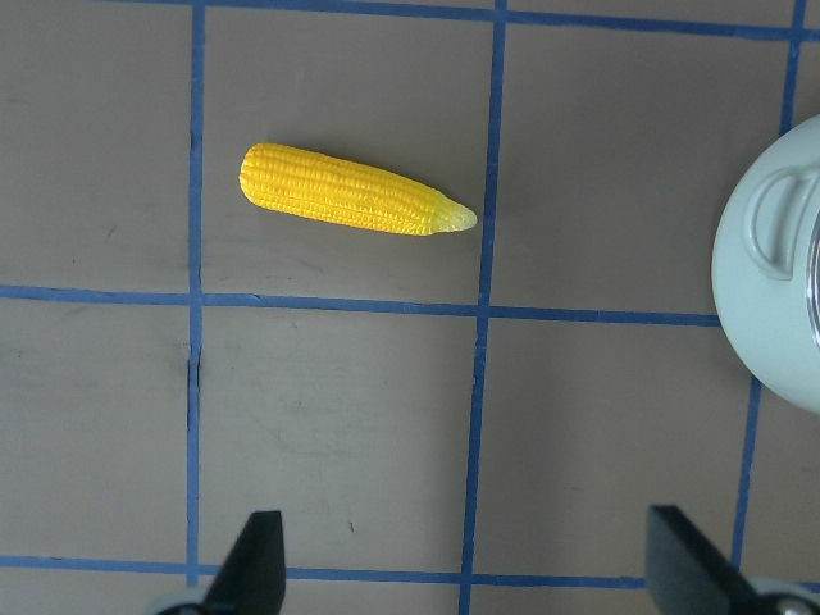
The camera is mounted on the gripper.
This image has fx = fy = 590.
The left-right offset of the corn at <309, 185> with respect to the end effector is ninety millimetres left.
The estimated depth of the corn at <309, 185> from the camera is four hundred forty-one millimetres.
